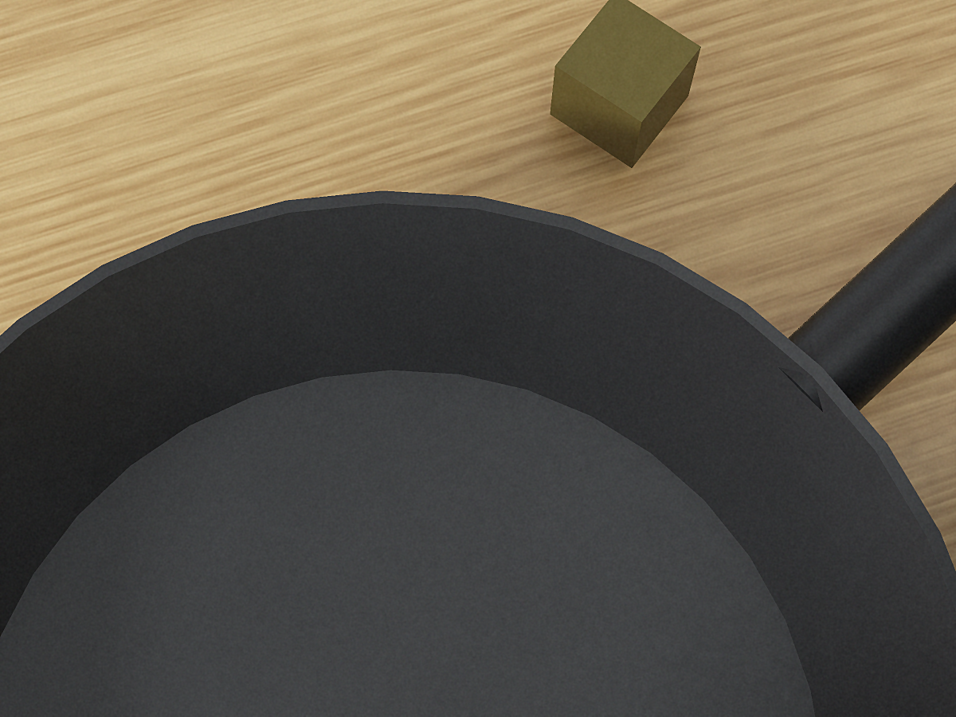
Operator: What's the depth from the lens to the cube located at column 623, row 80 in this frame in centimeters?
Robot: 42.2 cm from the camera.
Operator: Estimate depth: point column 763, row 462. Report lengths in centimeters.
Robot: Approximately 39.4 cm.
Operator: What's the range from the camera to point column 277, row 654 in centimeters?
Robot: I'd estimate 39.7 cm.
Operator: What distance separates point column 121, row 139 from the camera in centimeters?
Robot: Looks like 44.3 cm.
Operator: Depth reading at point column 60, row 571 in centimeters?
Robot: Estimated at 40.2 cm.
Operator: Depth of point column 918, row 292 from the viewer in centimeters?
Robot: Its depth is about 37.8 cm.
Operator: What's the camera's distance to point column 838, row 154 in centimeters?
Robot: Roughly 44.4 cm from the viewpoint.
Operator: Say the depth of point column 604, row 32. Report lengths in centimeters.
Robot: I'd estimate 42.6 cm.
